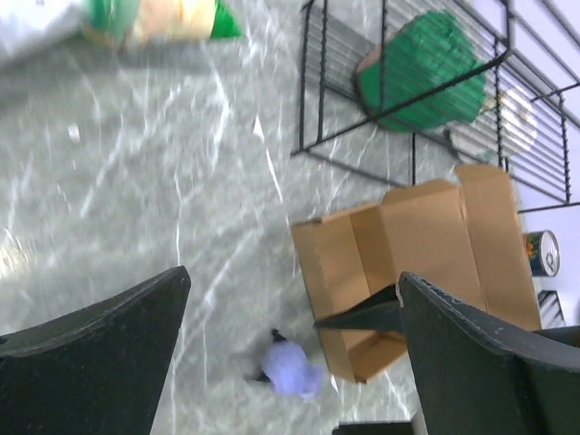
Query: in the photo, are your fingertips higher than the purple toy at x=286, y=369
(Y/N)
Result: Y.
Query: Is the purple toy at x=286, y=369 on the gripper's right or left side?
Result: left
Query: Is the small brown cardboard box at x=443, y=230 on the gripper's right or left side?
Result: right
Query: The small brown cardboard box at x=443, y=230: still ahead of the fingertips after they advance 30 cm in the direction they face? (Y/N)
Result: N
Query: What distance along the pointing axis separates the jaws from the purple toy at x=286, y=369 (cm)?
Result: Approximately 4 cm.
